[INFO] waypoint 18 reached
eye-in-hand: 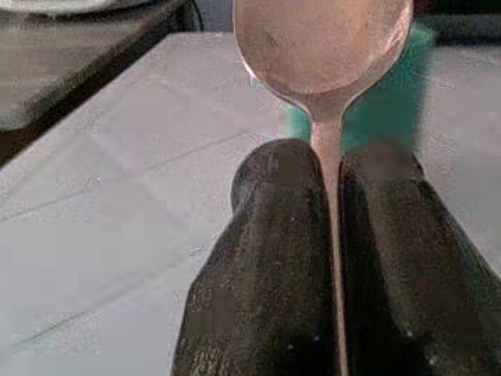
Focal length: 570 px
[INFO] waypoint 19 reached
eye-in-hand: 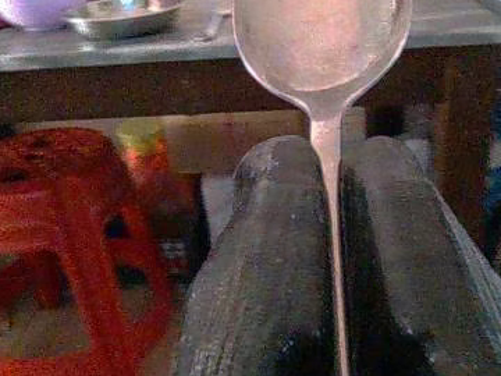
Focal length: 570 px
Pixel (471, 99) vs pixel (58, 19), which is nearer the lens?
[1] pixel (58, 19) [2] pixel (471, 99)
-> 2
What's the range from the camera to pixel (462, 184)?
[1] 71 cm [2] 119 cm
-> 1
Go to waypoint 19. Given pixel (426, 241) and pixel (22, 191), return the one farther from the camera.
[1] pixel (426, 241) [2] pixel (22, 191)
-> 2
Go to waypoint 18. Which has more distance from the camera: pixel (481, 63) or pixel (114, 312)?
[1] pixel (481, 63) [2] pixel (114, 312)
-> 1
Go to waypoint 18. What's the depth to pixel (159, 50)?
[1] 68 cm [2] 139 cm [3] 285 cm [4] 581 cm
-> 1
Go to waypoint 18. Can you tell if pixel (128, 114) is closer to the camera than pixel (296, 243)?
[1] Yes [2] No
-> 2
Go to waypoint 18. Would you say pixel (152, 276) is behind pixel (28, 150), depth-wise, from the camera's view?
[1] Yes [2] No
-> 2
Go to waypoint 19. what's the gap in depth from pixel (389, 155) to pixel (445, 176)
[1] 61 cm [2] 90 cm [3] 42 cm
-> 1
